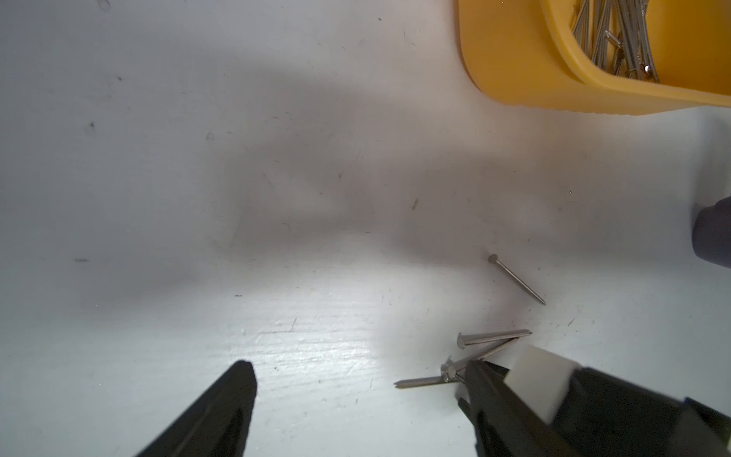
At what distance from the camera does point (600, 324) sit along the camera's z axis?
25.1cm

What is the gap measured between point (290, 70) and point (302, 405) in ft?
0.564

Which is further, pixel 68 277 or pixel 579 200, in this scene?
pixel 579 200

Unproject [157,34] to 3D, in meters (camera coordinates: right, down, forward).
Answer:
(-0.091, -0.079, 0.112)

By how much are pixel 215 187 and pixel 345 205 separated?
0.066 meters

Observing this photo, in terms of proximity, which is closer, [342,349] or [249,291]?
[249,291]

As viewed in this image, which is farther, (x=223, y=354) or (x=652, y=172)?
(x=652, y=172)

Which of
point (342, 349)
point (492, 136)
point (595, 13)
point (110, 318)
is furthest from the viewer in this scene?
point (595, 13)

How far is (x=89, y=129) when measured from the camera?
0.349 ft

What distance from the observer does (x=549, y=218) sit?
0.213 metres

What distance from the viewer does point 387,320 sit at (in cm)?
16.6

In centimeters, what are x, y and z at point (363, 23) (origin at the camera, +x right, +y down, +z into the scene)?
(-0.1, -10.7, 14.4)

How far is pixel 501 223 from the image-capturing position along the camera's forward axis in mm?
194

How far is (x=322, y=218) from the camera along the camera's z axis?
0.476 feet

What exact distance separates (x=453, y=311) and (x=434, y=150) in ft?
0.342

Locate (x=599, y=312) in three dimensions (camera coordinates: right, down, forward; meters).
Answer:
(0.219, 0.073, 0.248)

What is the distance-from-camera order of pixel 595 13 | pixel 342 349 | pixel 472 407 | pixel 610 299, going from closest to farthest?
pixel 472 407 < pixel 342 349 < pixel 595 13 < pixel 610 299

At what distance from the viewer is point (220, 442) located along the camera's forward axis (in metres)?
0.079

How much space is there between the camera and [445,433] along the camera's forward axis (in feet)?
0.628

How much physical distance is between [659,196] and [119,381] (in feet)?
1.479

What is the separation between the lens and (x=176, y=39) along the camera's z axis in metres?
0.114

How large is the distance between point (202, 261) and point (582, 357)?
31.9 cm

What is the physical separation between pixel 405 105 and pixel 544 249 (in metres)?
0.158
